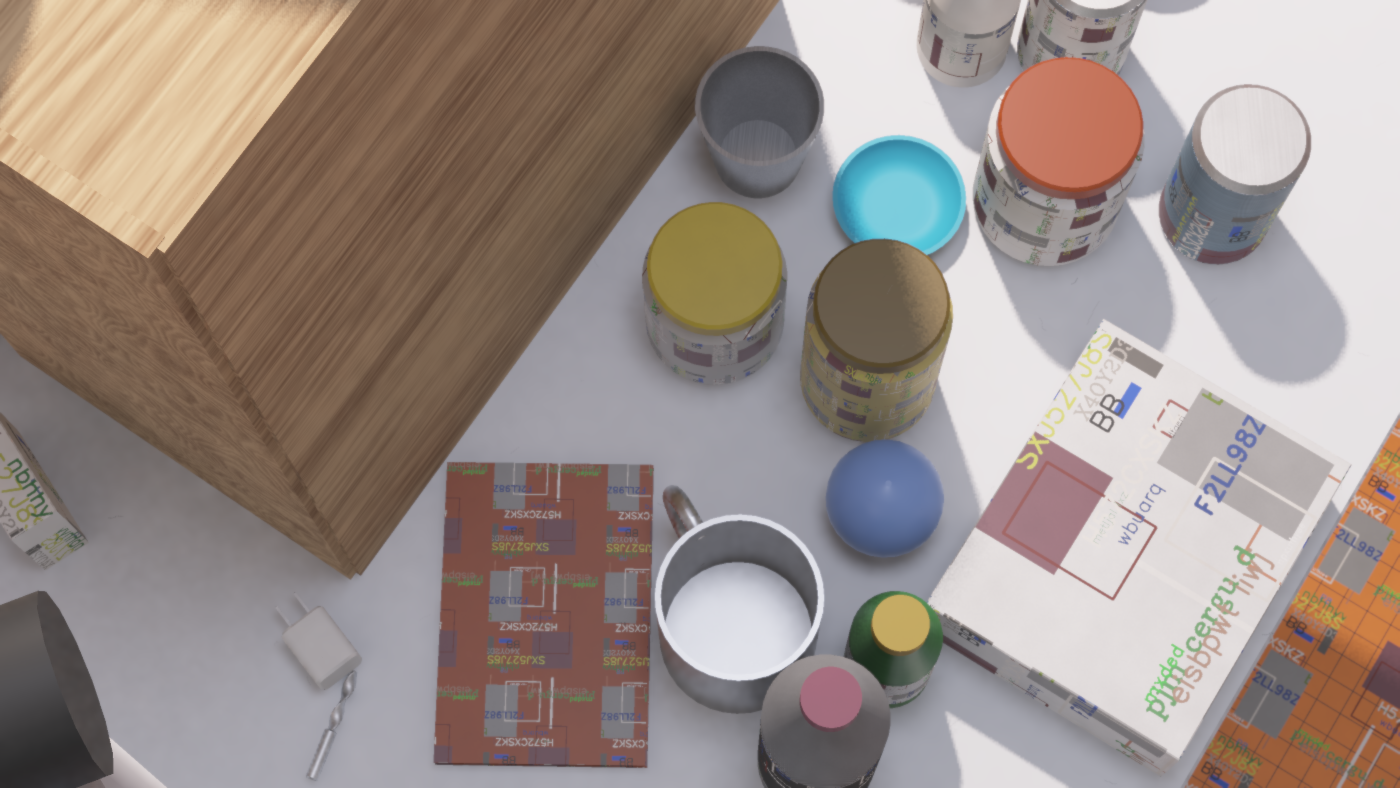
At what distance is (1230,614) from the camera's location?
1392 millimetres

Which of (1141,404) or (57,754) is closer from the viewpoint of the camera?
(57,754)

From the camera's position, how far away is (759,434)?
1487 mm

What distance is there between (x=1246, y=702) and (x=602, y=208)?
1.043m

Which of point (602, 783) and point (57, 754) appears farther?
point (602, 783)

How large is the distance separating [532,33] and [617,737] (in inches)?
17.20

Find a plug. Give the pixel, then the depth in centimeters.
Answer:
[320, 646], 142.4 centimeters

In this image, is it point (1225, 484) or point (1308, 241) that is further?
point (1308, 241)

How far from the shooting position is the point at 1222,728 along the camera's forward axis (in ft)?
7.451

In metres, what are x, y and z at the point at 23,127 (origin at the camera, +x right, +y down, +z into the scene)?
(-0.254, -0.100, 0.959)

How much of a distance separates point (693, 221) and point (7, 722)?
0.773 meters

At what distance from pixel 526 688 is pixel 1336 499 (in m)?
0.478

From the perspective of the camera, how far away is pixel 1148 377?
1.431 metres

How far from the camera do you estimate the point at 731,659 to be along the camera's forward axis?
144.5 cm

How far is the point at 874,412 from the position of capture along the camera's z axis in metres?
1.421

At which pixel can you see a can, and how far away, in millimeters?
[1234, 173], 1401 millimeters

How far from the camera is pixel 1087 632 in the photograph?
1389mm

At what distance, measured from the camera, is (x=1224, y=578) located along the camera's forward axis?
4.585ft

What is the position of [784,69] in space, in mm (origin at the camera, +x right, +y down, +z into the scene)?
(49, -188, 1482)
